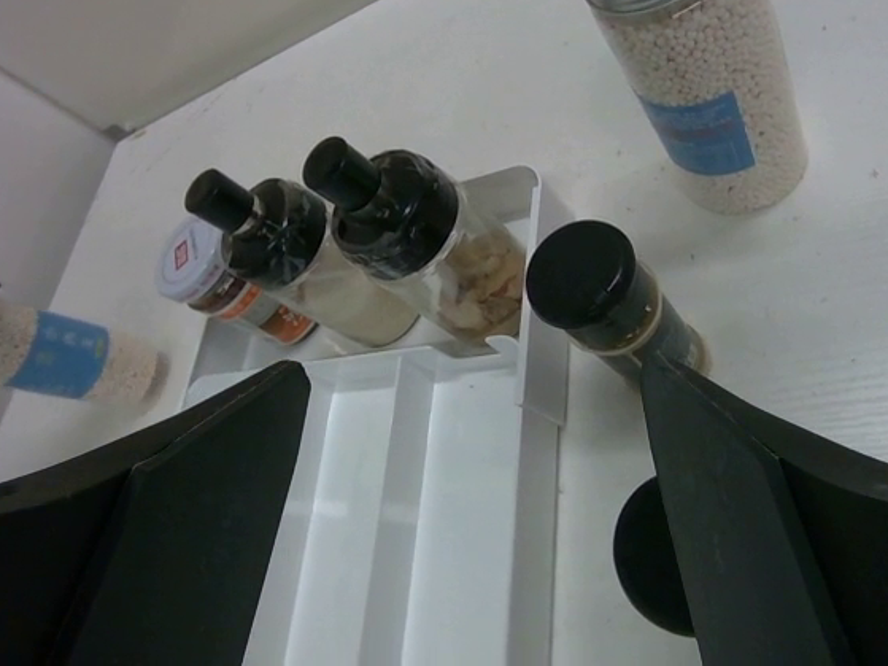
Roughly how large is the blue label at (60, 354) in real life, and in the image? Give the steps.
Real size ≈ 5.5 cm
Endpoints: (49, 393), (71, 320)
Apparent size = √((71 − 49)² + (393 − 320)²) = 76 px
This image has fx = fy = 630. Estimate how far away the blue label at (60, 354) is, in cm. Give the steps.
Depth = focal length × real size / apparent size = 630 × 5.5 / 76 = 45.6 cm
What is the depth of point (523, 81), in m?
0.434
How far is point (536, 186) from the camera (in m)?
0.346
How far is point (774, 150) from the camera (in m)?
0.269
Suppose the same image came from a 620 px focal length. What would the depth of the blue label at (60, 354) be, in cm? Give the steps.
Depth = focal length × real size / apparent size = 620 × 5.5 / 76 = 44.9 cm
